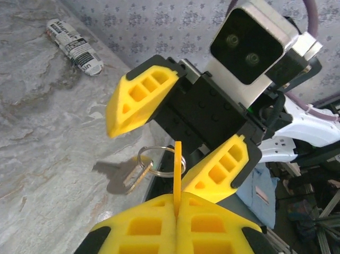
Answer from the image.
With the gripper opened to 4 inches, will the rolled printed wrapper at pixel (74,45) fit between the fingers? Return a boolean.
true
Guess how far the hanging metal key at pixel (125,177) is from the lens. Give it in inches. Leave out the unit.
19.1
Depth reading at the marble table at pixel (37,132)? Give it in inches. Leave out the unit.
15.5
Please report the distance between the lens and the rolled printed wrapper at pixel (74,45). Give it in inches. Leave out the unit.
20.0
